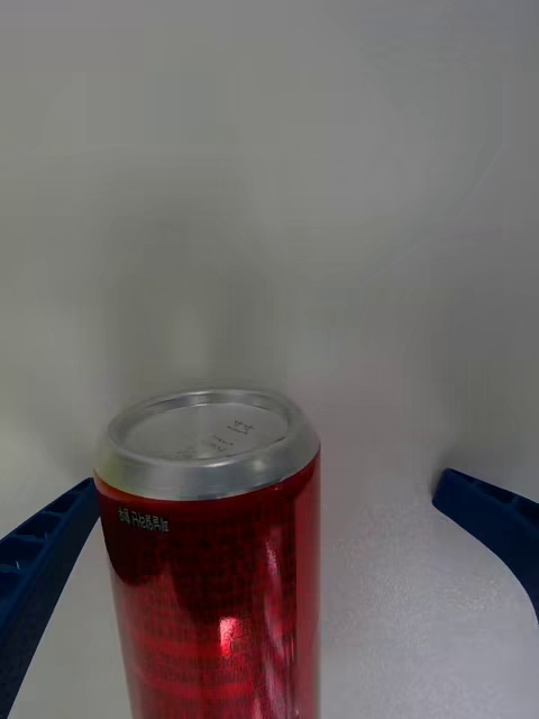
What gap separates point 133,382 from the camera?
0.443 ft

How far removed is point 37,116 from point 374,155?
0.294ft

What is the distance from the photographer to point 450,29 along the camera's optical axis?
0.329 feet

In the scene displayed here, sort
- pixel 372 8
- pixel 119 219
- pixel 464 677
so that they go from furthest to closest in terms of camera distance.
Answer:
1. pixel 464 677
2. pixel 119 219
3. pixel 372 8

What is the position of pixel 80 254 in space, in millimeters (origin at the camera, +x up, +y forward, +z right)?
(30, 125, -53)

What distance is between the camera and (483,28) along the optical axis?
100 mm

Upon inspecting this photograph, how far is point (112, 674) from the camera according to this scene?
6.46 inches

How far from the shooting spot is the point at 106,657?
0.162 m

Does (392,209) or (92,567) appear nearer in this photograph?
(392,209)

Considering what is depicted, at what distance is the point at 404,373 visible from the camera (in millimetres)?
125

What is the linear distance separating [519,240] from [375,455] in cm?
7.1

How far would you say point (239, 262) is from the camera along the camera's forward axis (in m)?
0.119

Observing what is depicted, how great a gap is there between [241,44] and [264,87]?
0.42 inches

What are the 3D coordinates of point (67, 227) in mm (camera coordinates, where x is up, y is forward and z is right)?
(38, 123, -56)

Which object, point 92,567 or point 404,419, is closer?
point 404,419

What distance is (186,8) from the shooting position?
0.103 metres

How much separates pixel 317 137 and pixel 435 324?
2.26 inches

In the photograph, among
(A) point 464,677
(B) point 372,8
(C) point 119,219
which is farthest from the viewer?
(A) point 464,677

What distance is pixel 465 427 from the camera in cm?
12.7

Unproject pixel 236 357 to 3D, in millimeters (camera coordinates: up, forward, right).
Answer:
(1, 130, -9)

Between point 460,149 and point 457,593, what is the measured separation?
0.132 meters

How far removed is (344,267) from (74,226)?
0.076 meters

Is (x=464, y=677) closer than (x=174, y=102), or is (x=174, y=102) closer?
(x=174, y=102)
